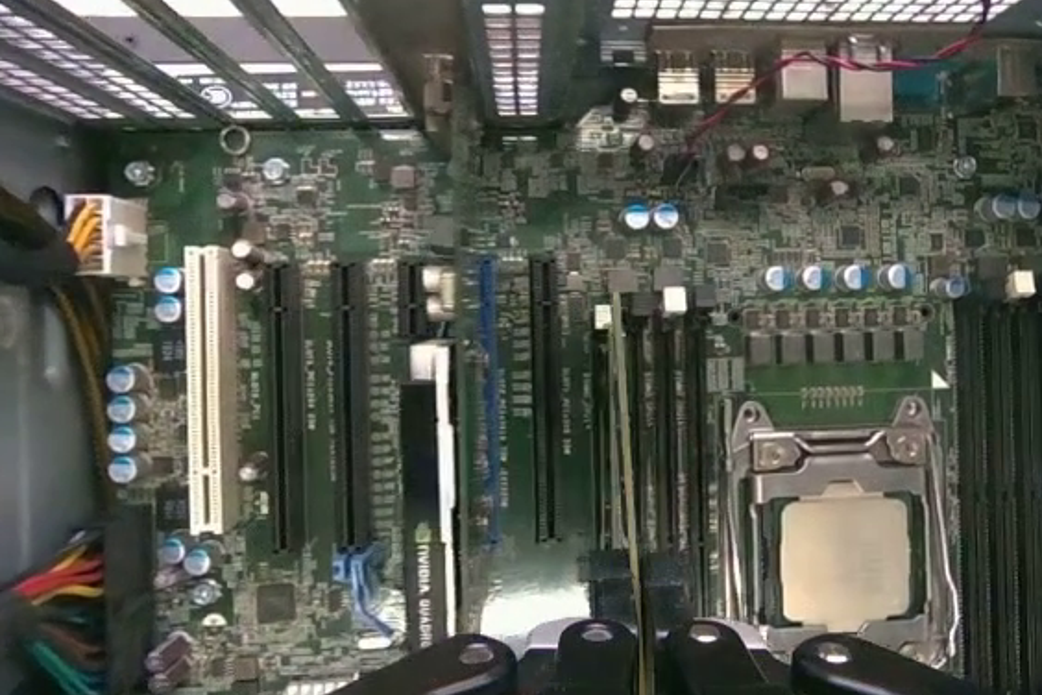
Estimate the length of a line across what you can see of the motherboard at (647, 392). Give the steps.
Physical size ≈ 27.4 cm
Endpoints: (112, 440), (962, 365)
Size in the image = sqrt((962 - 112)^2 + (440 - 365)^2) = 853 px
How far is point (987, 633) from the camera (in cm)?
24.5
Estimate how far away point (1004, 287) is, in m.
0.237
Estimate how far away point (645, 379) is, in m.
0.237
